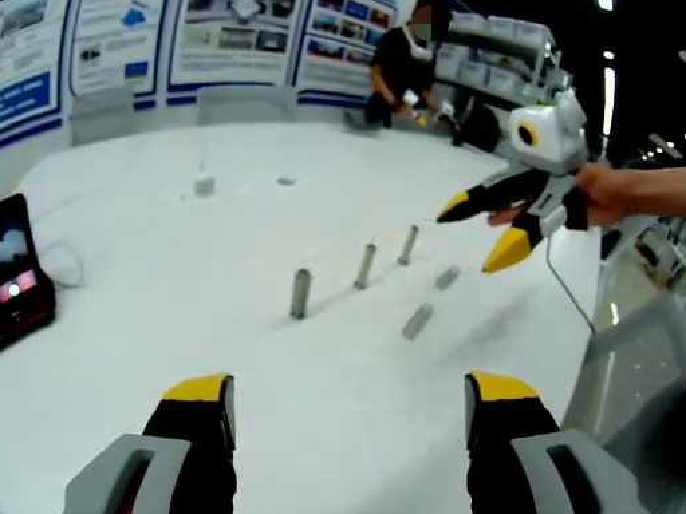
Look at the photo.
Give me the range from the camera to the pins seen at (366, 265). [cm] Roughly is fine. 31 centimeters.
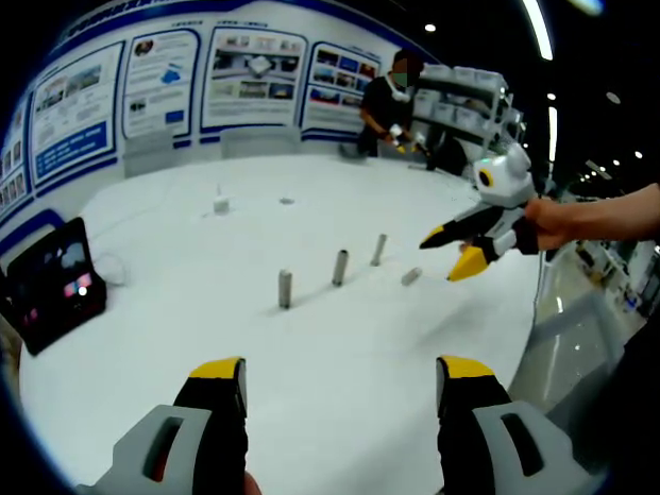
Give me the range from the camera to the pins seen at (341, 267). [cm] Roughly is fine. 31 centimeters.
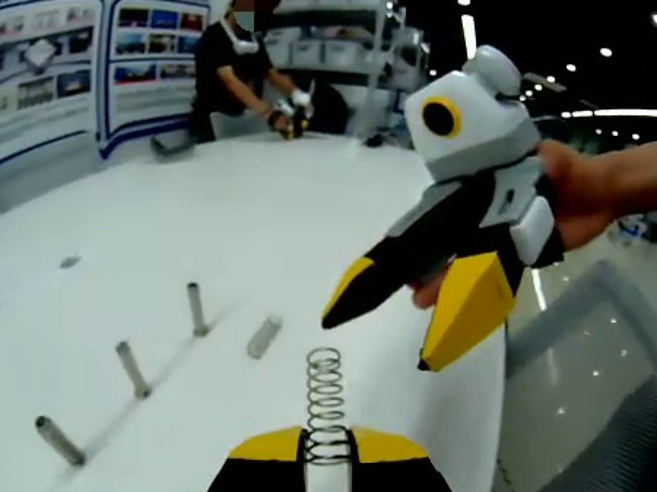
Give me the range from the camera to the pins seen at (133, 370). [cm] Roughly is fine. 19 centimeters.
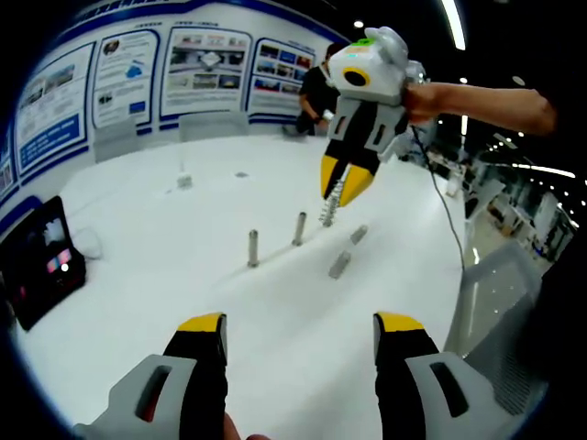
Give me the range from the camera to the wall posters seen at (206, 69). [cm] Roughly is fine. 135 centimeters.
